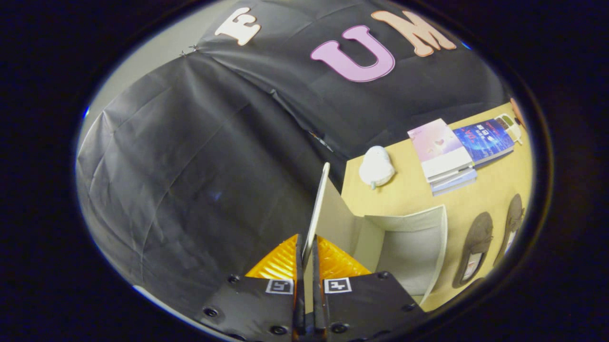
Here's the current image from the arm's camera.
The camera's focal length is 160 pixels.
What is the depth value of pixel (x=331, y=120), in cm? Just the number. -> 78.8
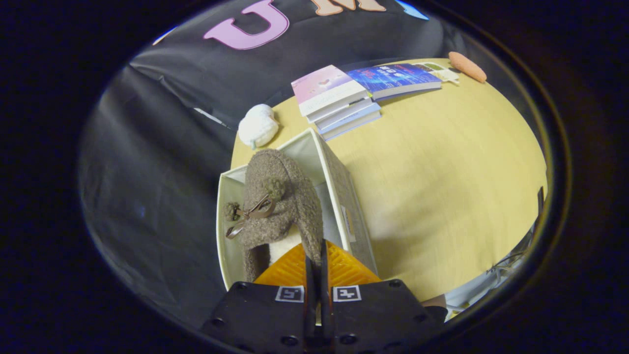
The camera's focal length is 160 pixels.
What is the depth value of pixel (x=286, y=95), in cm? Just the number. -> 68.2
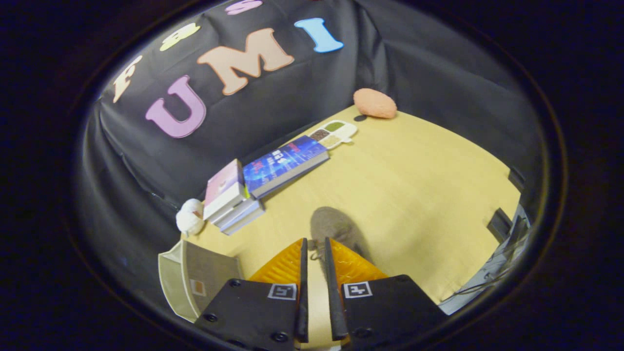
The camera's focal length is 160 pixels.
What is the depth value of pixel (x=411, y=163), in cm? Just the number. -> 36.9
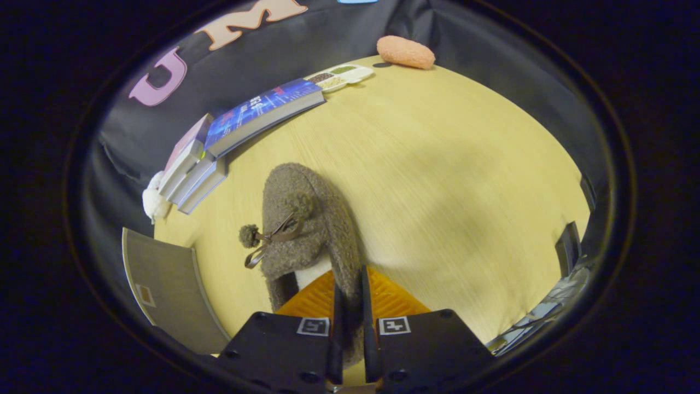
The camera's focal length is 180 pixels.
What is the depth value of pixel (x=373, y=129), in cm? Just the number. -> 25.2
